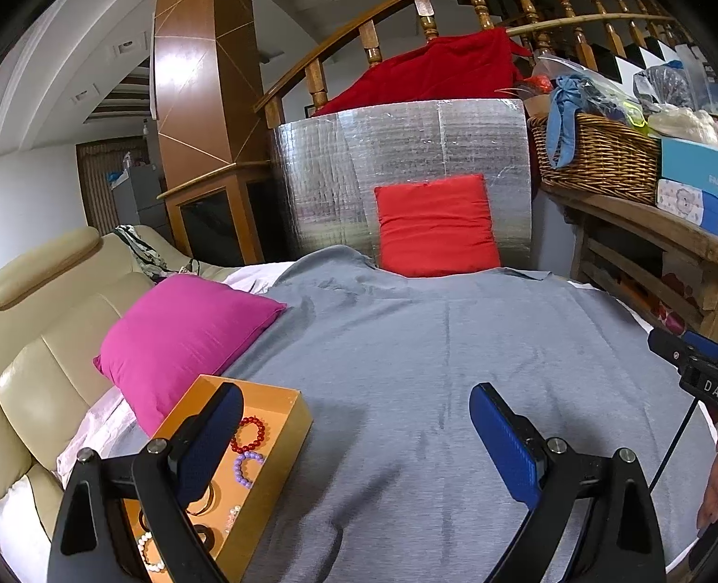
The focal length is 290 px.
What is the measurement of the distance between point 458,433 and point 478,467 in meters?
0.059

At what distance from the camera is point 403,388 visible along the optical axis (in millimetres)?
417

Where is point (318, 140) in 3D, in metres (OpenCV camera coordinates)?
(-0.154, -0.585, 0.997)

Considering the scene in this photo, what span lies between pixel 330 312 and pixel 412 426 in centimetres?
37.7

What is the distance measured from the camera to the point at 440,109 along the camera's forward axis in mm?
867

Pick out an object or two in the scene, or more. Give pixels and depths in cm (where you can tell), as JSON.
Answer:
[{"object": "purple bead bracelet", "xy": [247, 466]}, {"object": "red bead bracelet", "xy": [249, 433]}, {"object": "silver foil panel", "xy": [402, 171], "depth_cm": 100.9}, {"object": "red cushion", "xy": [437, 225], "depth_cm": 91.8}, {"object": "white bead bracelet", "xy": [150, 553]}, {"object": "pink cushion", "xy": [186, 340], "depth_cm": 46.5}]

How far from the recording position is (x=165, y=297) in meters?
0.557

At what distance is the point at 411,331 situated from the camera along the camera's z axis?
0.558m

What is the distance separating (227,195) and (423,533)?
109.9 centimetres

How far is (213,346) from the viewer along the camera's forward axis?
482 mm

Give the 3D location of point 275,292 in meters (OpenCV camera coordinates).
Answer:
(-0.214, 0.002, 0.720)

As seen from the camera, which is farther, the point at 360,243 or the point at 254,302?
the point at 360,243

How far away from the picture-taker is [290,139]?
1009mm

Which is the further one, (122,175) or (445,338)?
(122,175)

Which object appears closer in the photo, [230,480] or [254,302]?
[230,480]

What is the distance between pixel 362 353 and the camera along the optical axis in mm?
518

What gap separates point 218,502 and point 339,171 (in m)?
1.083

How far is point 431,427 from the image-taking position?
1.102 ft
